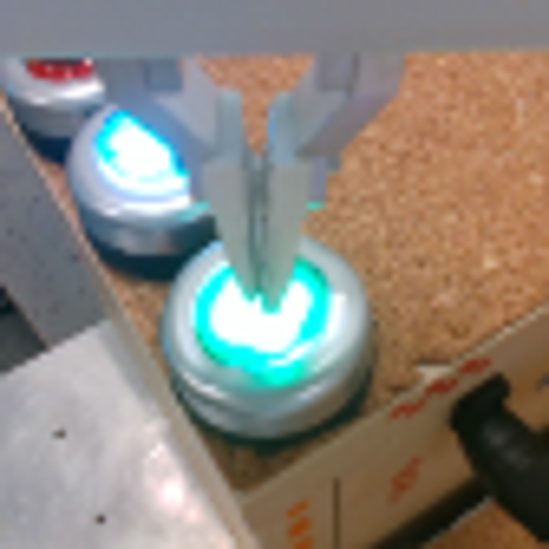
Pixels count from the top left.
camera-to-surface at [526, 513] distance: 11.0 inches
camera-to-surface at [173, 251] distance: 10.0 inches
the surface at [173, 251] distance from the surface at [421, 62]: 6.3 inches
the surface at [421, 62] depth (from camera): 12.9 inches
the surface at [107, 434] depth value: 27.1 inches
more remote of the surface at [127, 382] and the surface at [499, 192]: The surface at [127, 382]
